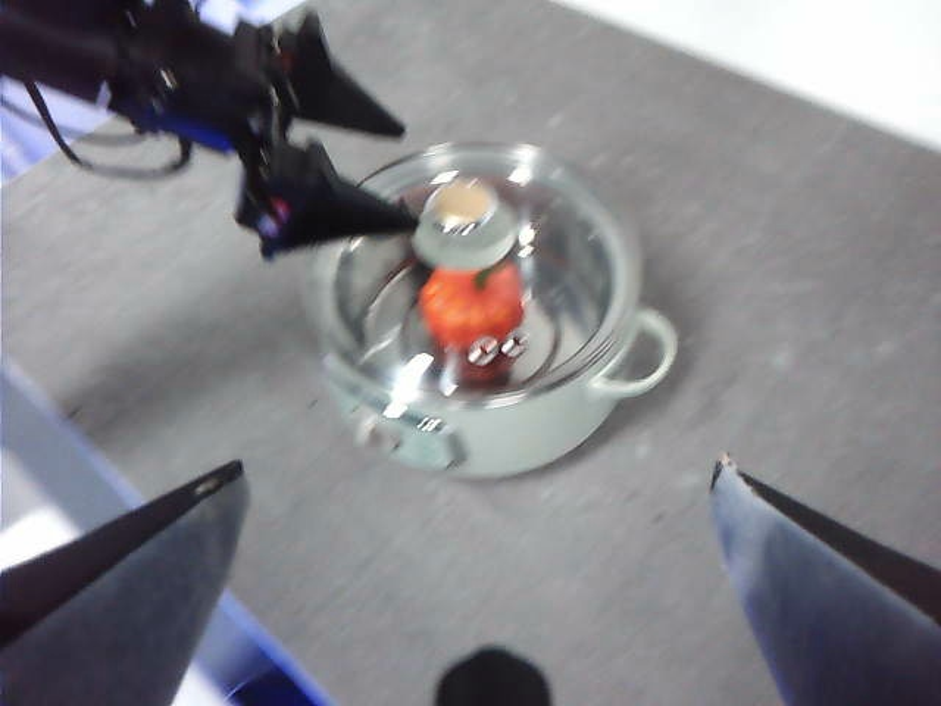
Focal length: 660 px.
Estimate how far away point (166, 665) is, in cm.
10.0
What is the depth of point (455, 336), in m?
0.499
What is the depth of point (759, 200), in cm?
66.6
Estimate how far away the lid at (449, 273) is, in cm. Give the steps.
Real span ≈ 23.6 cm
Edges: (311, 277), (639, 268)
Span in the image = √((639 − 311)² + (277 − 268)²) = 328 px
Distance = focal length × real span ÷ span in the image = 660 × 23.6 ÷ 328 = 47.5 cm
